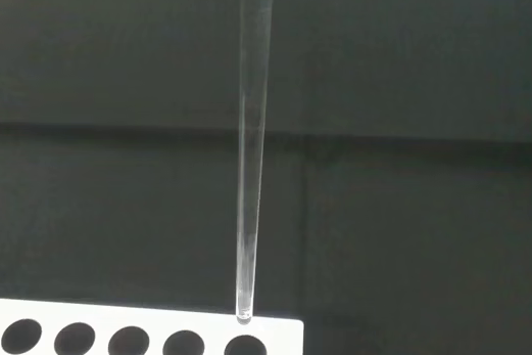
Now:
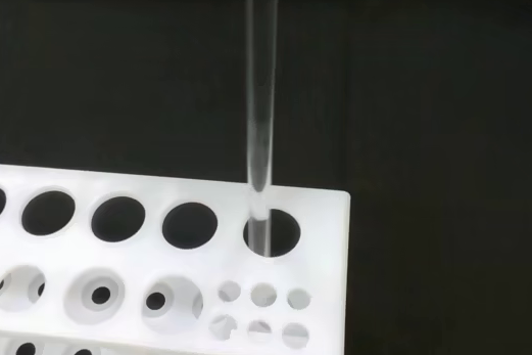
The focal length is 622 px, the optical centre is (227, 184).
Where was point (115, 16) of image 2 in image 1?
[115, 159]
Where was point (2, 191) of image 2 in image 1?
[37, 323]
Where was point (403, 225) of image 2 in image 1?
[352, 338]
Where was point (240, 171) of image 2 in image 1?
[220, 292]
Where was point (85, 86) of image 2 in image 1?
[90, 220]
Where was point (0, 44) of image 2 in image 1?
[19, 183]
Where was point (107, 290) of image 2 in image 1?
out of view
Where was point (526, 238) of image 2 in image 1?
[448, 348]
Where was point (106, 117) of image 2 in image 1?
[109, 246]
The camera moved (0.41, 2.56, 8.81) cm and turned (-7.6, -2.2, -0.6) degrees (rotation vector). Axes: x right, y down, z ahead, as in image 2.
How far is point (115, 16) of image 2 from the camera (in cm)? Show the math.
In image 1: (115, 159)
Lens distortion: small
Without the rotation = (115, 159) rotated by (7.6, 2.2, 0.6) degrees = (139, 75)
Parallax in y = 75 − 16 = 59 px
Pixels from centre = 75 − 184 = -109 px
Depth = (focal length × move down − pixels from centre × move ahead) ÷ parallax = (622 × 2.56 − (-109) × 8.81) ÷ 59 = (1592.32 − (-960.29)) ÷ 59 = 2552.61 ÷ 59 = 43.3 cm
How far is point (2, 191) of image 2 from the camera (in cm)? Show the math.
In image 1: (37, 323)
Lens distortion: small
Without the rotation = (37, 323) rotated by (7.6, 2.2, 0.6) degrees = (65, 236)
Parallax in x = 65 − 2 = 63 px
Pixels from centre = 65 − 227 = -162 px
Depth = (focal length × move right − pixels from centre × move ahead) ÷ parallax = (622 × 0.41 − (-162) × 8.81) ÷ 63 = (255.02 − (-1427.22)) ÷ 63 = 1682.24 ÷ 63 = 26.7 cm
